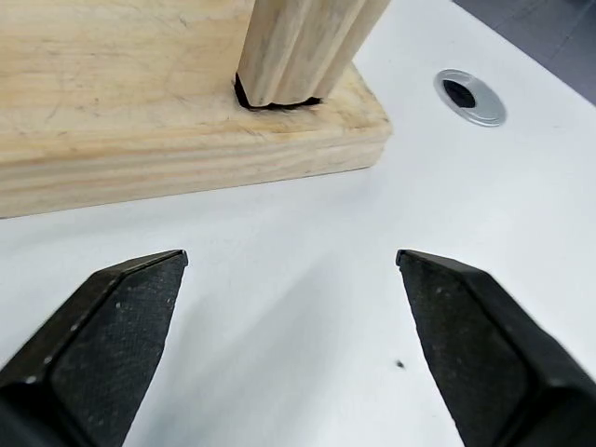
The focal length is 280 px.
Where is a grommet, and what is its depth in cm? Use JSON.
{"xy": [471, 96], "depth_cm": 23.6}
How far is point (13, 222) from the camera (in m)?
0.111
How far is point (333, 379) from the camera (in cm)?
11.7
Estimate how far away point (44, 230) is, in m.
0.112
